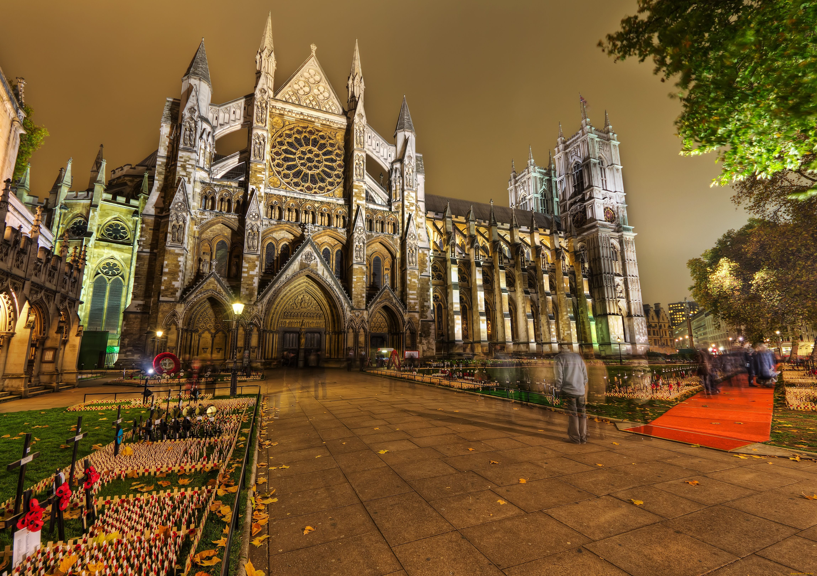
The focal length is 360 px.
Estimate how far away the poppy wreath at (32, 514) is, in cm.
239.5
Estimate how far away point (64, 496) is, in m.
2.936
